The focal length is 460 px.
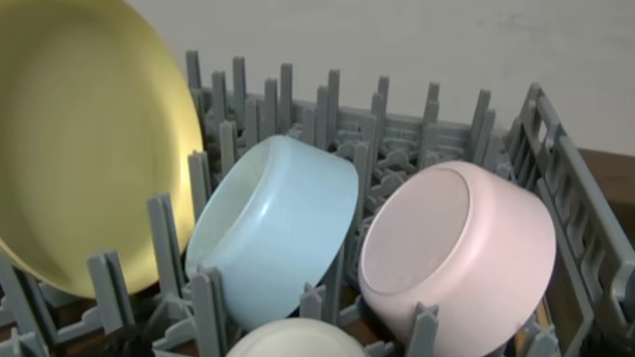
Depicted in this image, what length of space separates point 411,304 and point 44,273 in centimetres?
18.1

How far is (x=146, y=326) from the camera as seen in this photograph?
0.934 ft

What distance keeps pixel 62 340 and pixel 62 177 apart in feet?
0.322

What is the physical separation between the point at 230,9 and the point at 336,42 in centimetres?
14.0

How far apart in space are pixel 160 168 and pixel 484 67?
39.9cm

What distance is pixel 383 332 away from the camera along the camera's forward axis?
295mm

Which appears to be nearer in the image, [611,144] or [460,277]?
[460,277]

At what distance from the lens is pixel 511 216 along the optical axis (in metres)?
0.215

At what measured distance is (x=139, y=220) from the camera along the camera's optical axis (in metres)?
0.309

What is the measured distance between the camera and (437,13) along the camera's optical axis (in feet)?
1.732

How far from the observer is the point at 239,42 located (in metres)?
0.603

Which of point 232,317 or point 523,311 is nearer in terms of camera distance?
point 523,311

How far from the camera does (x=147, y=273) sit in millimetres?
295

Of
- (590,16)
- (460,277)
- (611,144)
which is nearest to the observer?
(460,277)

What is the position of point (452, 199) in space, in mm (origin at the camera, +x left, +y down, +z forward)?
(-71, 11, 233)

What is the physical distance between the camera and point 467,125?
0.531 m

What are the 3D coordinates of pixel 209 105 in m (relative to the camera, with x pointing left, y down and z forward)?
(0.121, -0.082, 0.533)

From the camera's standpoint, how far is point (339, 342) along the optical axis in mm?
166

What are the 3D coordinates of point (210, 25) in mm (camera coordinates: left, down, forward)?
(135, -195, 603)

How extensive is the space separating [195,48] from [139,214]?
1.210ft

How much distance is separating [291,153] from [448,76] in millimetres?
374

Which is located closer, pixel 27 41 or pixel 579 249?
pixel 27 41

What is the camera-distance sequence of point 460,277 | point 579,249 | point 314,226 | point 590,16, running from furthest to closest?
point 590,16 > point 579,249 > point 314,226 > point 460,277
